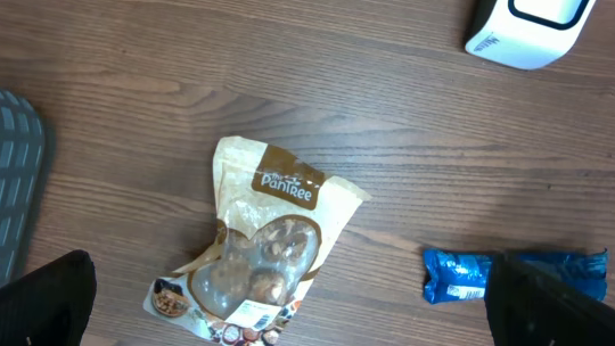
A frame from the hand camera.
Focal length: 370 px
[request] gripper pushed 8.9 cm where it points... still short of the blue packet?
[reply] yes
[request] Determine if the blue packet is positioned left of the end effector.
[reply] no
